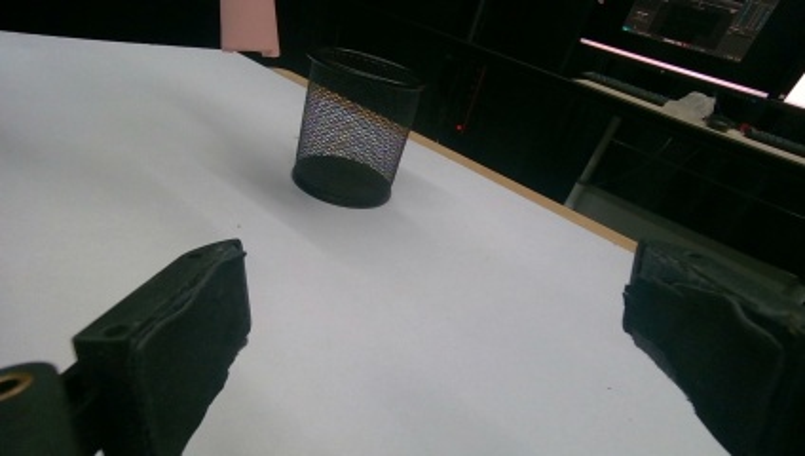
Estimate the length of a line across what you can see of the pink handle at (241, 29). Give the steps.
True size ~ 2.8 cm
Endpoints: (221, 29), (276, 29)
Size in pixels = 276 - 221 = 55 px
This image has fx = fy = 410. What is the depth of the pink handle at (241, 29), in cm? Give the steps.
Distance from the camera = focal length * true size / size in pixels = 410 * 2.8 / 55 = 20.9 cm
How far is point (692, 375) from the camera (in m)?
0.071
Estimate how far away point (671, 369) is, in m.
0.076
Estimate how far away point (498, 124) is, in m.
1.824
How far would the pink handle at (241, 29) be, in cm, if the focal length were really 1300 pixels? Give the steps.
Distance from the camera = focal length * true size / size in pixels = 1300 * 2.8 / 55 = 66.2 cm
